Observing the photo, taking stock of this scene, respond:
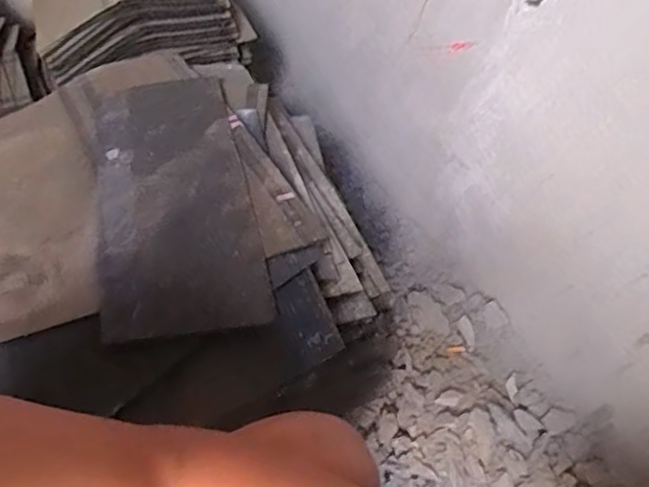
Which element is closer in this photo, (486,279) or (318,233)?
(318,233)

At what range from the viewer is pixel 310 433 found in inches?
17.53

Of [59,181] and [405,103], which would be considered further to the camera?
[405,103]

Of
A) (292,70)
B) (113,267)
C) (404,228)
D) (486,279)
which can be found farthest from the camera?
(292,70)

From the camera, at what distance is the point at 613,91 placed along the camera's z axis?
659 millimetres

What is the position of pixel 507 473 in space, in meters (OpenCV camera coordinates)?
(0.255, 0.320, 0.861)

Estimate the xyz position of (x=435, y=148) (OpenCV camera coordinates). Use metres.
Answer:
(0.188, -0.161, 1.046)

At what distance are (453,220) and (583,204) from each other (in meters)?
0.318

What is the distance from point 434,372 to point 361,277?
1.148ft

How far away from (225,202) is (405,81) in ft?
1.768

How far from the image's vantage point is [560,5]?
2.229 feet

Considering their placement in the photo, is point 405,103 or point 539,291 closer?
point 539,291

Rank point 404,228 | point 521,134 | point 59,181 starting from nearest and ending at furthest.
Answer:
1. point 59,181
2. point 521,134
3. point 404,228

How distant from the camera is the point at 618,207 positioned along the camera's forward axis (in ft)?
2.356

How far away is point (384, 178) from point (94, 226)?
2.308 ft

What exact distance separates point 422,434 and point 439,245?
371 millimetres

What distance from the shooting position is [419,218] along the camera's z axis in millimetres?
1157

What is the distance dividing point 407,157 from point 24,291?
0.743 m

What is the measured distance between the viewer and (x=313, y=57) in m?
1.410

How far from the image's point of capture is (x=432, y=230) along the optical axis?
1.135 meters

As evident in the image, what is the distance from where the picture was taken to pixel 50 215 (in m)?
0.681

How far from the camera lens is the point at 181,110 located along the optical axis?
82.2 cm

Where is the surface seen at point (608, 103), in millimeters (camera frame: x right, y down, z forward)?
(307, -152, 670)
